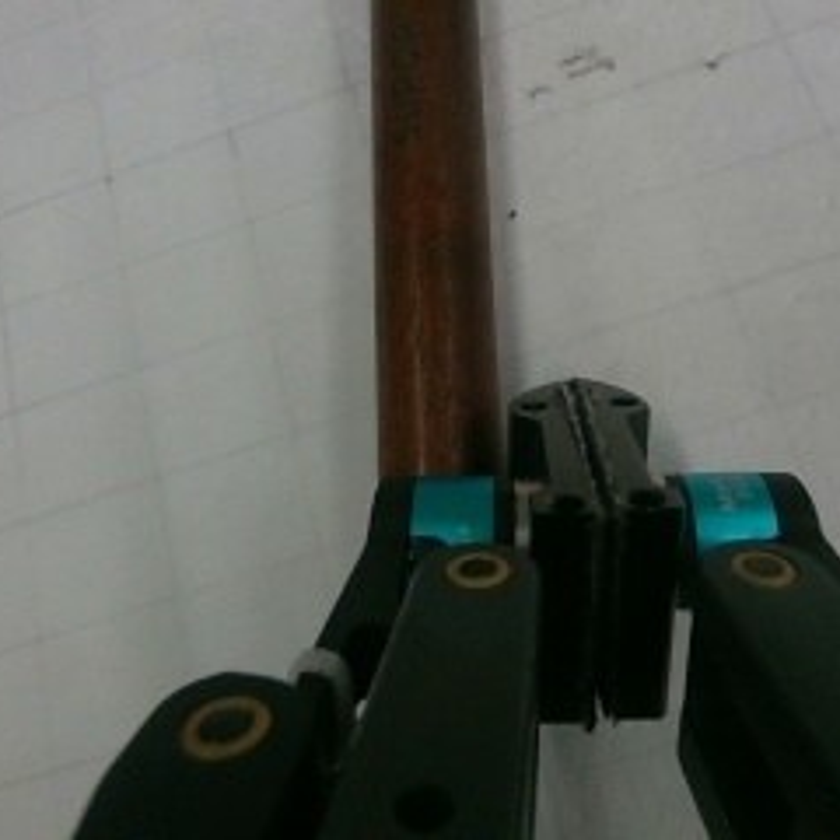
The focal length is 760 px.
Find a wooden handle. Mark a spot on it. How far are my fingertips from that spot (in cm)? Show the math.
Where the fingertips would meet: pixel (552, 463), depth ≈ 11.2 cm
Wooden handle: pixel (435, 288), depth ≈ 10.9 cm
Forward = object depth − fingertip depth = 10.9 − 11.2 = -0.3 cm
Right of the fingertips ≈ -1.7 cm
Down from the fingertips ≈ -2.5 cm
Distance = √(forward² + right² + down²) = √((-0.3)² + (-1.7)² + (-2.5)²) = 3.0 cm
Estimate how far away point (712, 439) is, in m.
0.11
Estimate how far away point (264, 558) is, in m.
0.12
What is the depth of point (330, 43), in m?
0.14
